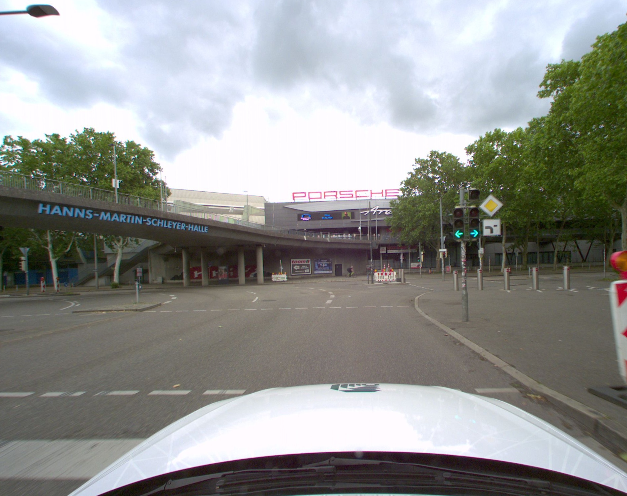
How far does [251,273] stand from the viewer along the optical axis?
50296 millimetres

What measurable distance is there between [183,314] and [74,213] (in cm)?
1491

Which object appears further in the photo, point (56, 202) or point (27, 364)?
point (56, 202)

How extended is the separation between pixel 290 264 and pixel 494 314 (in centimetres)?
4250

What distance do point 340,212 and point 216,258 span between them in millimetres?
26893

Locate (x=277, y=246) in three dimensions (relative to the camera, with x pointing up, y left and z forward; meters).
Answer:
(0.19, 4.93, 44.71)

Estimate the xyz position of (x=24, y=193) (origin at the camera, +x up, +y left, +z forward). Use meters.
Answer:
(2.97, 16.18, 19.49)

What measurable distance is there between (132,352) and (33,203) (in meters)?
19.2

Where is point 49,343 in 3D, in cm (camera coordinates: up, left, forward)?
(-218, 592, 748)

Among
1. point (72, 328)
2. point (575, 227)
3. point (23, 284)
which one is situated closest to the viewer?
point (72, 328)

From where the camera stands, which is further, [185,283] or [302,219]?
[302,219]

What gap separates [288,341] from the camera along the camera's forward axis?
21.3 ft

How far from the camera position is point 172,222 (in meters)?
27.8

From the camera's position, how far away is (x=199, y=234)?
3126 centimetres

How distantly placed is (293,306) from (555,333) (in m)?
9.44

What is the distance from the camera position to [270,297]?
18125 mm

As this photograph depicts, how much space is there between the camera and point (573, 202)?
77.4 feet

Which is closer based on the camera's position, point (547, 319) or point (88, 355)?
point (88, 355)

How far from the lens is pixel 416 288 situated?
22329 mm

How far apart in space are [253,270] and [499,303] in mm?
43314

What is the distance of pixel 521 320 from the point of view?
7.04 meters

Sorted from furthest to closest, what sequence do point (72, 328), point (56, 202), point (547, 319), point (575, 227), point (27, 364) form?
point (575, 227), point (56, 202), point (72, 328), point (547, 319), point (27, 364)

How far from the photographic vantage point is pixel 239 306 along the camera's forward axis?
13.4 metres
